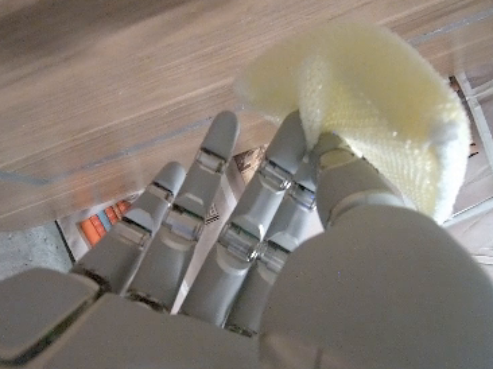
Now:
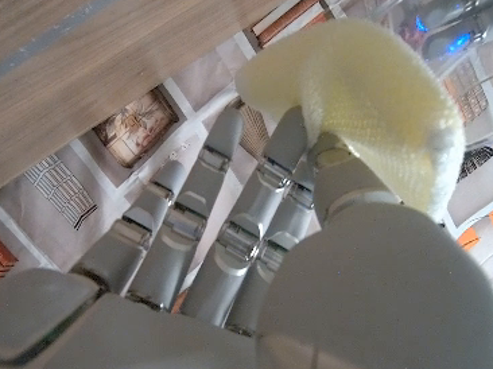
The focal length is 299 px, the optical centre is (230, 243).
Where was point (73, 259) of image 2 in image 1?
hidden
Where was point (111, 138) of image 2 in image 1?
[245, 165]
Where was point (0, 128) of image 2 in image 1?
[190, 146]
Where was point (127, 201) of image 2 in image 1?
hidden
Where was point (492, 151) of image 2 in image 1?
out of view
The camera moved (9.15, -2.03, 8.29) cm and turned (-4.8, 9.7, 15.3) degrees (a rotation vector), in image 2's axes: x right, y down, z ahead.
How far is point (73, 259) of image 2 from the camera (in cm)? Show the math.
Match in image 1: hidden, so can't triangulate
Depth by eye ≈ 56.8 cm
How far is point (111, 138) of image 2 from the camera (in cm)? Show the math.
Match in image 1: (245, 165)
Lens distortion: small, but non-square pixels can throw off triangulation
Depth by eye ≈ 52.9 cm
